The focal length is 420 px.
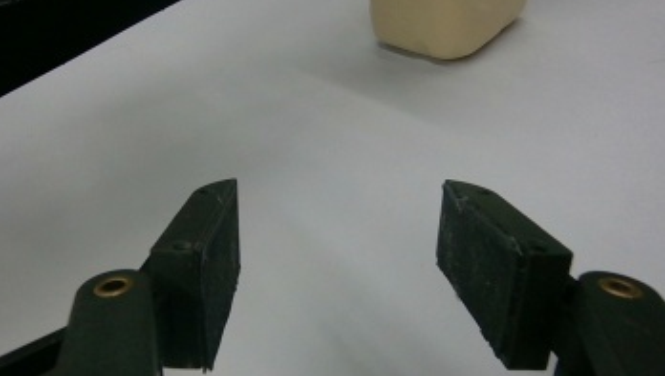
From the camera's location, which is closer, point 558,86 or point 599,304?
point 599,304

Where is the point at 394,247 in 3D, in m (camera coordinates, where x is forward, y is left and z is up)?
(0.180, -0.026, -0.025)

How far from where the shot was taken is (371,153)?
225mm

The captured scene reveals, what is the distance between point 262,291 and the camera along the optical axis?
0.179 metres

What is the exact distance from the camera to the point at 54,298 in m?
0.202

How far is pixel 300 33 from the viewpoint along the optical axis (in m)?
0.347

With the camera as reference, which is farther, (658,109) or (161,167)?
(161,167)

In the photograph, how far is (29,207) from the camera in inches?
10.32

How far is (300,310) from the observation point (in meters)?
0.169

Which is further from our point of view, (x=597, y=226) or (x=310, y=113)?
(x=310, y=113)

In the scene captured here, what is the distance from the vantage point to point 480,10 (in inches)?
9.45

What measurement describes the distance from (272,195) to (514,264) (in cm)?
16.0

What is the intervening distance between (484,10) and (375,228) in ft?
0.484

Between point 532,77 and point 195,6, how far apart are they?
368mm

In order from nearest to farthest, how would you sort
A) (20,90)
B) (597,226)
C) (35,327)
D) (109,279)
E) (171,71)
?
(109,279) → (597,226) → (35,327) → (171,71) → (20,90)

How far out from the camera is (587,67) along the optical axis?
0.234 m

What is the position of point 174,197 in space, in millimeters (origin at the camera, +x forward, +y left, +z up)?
(235, 91, -6)

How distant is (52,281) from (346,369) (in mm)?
166

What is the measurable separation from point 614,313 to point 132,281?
0.073 meters

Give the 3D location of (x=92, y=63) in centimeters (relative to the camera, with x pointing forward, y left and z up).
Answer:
(40.9, 24.7, 12.8)

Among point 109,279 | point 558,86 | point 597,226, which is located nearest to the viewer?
point 109,279

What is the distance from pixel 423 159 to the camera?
0.699 feet

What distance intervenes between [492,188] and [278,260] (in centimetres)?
10.2
